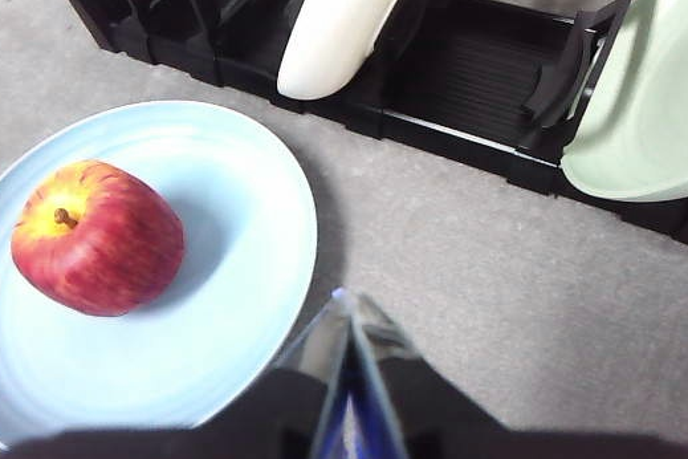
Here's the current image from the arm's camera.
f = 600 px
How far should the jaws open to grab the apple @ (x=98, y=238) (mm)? 75 millimetres
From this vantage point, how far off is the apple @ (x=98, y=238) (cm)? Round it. 26 centimetres
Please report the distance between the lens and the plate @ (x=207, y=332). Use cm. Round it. 30 centimetres
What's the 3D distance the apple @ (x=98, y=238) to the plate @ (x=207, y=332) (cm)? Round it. 7 centimetres
